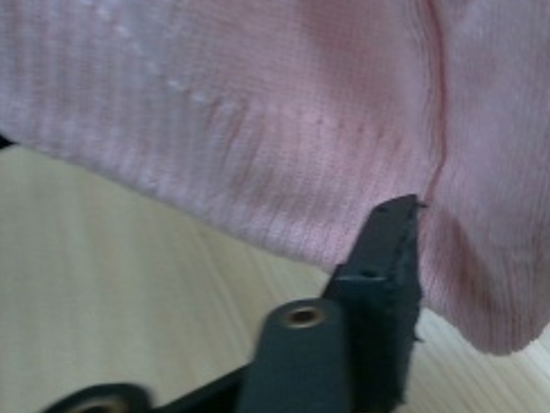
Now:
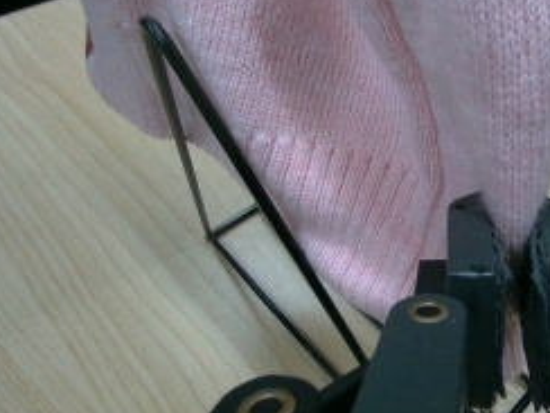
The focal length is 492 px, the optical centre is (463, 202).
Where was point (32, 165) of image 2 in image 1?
hidden
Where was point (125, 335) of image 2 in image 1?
[522, 400]
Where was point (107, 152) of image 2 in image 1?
hidden
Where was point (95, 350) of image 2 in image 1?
out of view
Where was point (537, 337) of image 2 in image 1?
on the gripper
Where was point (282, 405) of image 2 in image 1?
on the gripper
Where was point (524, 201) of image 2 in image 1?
moved
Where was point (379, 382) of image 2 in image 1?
on the gripper
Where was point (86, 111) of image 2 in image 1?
hidden
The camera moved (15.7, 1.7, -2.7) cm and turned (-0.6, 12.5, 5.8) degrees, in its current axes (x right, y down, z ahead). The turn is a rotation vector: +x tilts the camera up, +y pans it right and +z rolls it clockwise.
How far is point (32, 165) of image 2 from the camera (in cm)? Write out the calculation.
In image 1: hidden, so can't triangulate
Estimated depth ≈ 31.0 cm
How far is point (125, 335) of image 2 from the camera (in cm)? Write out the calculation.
In image 1: (522, 400)
Lens distortion: small
Corrected for the turn = (522, 400) rotated by (0.6, -12.5, -5.8) degrees = (434, 391)
Shift in x = 434 − 125 = 309 px
Pixels from centre = 434 − 463 = -29 px
Depth = (focal length × move right − pixels from centre × move ahead) / shift = (492 × 15.7 − (-29) × (-2.7)) / 309 = (7724.4 − 78.3) / 309 = 7646.1 / 309 = 24.7 cm
